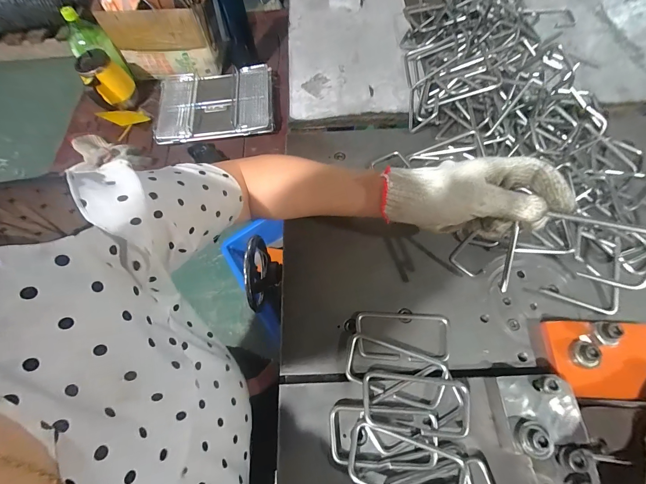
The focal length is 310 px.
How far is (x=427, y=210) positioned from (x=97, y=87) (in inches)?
36.84

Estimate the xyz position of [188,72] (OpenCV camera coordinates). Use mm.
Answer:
(-396, -501, 916)

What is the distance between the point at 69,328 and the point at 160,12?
926 mm

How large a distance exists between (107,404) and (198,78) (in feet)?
3.093

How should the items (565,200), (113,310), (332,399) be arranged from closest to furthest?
(113,310), (565,200), (332,399)

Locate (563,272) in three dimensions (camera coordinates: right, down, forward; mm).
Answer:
(295, 37, 380)

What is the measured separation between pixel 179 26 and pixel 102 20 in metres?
0.210

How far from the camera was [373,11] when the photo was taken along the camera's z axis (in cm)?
62.3

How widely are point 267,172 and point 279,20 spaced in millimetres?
935

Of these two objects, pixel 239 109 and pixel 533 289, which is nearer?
pixel 533 289

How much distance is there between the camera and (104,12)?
80.6 cm

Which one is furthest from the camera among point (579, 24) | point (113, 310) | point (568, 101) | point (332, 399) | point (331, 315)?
point (579, 24)

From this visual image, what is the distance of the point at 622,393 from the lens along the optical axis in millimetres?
312

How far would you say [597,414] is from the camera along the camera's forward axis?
300 mm

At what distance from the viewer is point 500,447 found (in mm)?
307

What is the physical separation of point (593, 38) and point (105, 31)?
45.62 inches

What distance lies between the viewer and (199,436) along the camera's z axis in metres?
0.266

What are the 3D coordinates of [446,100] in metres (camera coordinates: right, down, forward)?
(0.184, -0.211, 0.461)

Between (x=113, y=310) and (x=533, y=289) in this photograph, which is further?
(x=533, y=289)

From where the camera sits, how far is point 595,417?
29.8cm

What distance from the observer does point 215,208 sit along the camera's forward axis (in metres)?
0.347

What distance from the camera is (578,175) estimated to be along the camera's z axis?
1.352 ft

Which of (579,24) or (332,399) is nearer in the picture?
(332,399)
